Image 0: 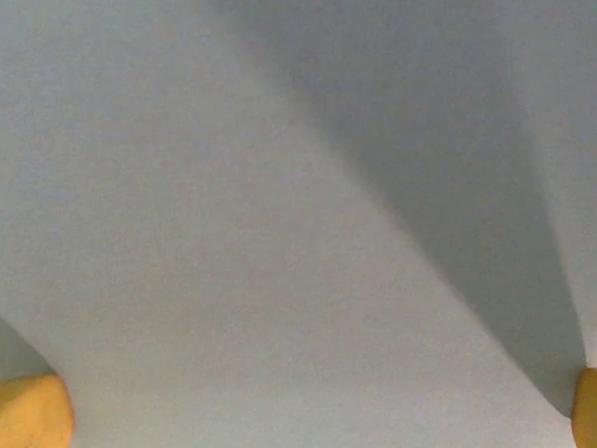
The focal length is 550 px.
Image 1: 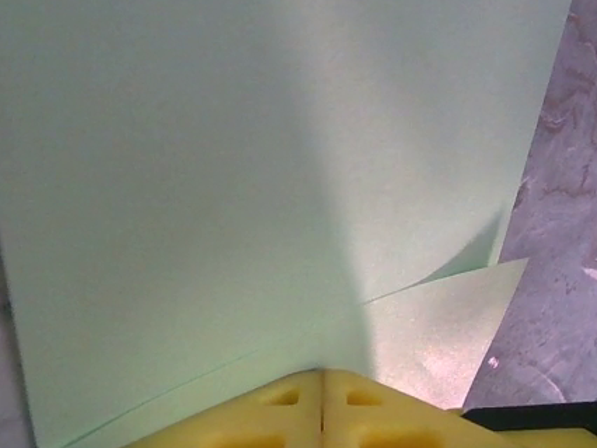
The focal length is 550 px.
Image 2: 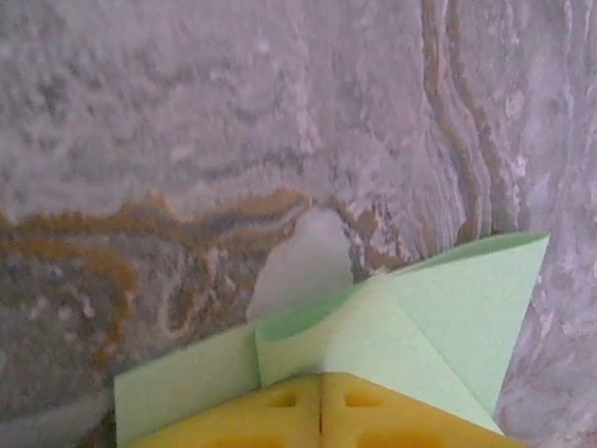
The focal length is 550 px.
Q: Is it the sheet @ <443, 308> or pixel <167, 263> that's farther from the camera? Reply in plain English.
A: Farther: the sheet @ <443, 308>
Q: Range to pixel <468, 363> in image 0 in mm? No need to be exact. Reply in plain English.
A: I'd say 89 millimetres.
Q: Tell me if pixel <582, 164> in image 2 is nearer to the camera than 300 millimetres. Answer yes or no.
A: Yes
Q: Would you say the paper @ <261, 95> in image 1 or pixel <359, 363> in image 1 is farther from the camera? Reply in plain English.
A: Farther: pixel <359, 363> in image 1
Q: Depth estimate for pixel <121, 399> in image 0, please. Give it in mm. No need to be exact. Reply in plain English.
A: 94 millimetres, roughly.
